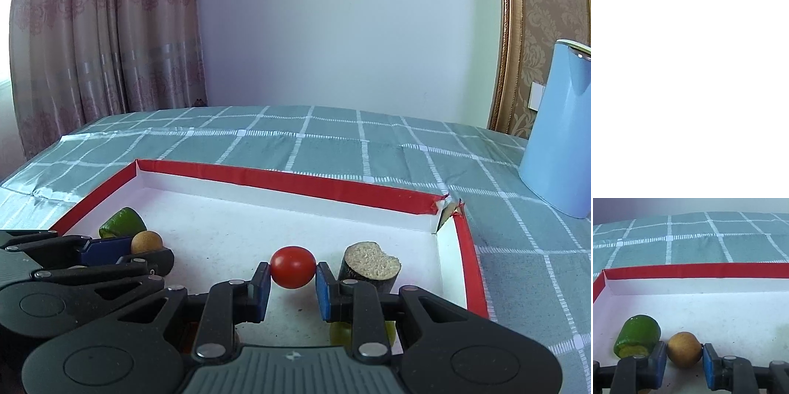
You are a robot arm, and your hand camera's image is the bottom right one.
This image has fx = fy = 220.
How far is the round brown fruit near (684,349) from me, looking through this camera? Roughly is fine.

14 cm, roughly.

